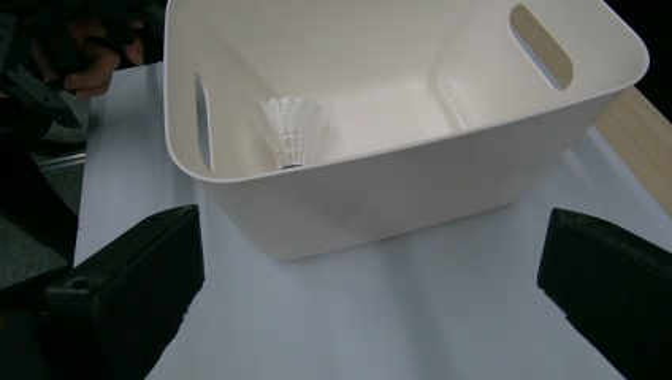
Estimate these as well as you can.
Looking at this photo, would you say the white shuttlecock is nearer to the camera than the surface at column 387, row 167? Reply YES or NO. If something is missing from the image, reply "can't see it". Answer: NO.
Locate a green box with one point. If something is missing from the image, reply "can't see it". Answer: can't see it
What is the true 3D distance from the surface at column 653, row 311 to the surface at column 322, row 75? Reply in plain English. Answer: Estimated: 31.8 centimeters.
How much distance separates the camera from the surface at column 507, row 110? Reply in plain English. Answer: 30.1 centimeters or so.
